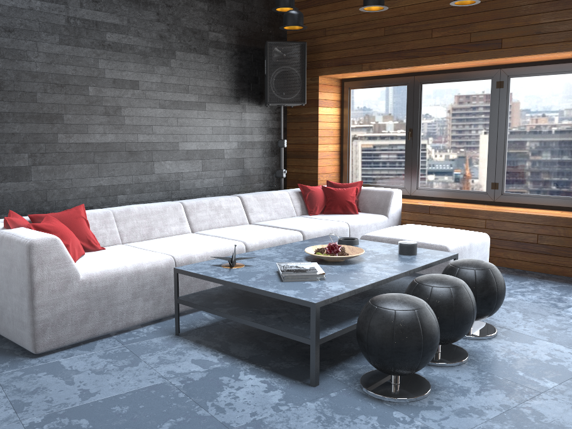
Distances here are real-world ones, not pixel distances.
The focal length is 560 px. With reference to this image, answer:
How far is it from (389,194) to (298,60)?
1.82 meters

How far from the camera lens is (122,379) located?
2844mm

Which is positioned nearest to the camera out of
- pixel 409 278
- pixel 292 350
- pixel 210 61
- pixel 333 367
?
pixel 333 367

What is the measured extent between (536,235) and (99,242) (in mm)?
3819

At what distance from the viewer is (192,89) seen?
583 centimetres

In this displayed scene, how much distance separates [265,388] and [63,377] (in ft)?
3.46

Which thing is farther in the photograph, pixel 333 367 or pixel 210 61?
pixel 210 61

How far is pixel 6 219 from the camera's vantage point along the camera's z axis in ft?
10.8

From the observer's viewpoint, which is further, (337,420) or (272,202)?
(272,202)

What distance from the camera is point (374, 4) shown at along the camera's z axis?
13.1 feet

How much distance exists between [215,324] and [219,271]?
1.72 feet

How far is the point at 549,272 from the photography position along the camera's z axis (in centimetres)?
512

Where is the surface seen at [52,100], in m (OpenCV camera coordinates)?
(-1.99, -0.97, 4.72)

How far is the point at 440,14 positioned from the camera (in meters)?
5.54

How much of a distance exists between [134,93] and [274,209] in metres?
1.75

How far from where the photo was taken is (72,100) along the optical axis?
4847 mm

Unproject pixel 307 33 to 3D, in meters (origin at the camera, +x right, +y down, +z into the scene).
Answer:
(0.25, -2.16, 6.64)

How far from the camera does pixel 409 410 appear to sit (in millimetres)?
2548

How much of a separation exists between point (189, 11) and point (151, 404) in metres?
4.34

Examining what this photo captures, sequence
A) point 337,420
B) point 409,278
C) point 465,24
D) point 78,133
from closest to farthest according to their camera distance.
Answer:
point 337,420 → point 409,278 → point 78,133 → point 465,24

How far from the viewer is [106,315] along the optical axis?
3.40m

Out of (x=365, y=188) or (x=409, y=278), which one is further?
(x=365, y=188)

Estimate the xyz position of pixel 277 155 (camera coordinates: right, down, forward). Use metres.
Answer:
(-0.11, -0.74, 6.92)
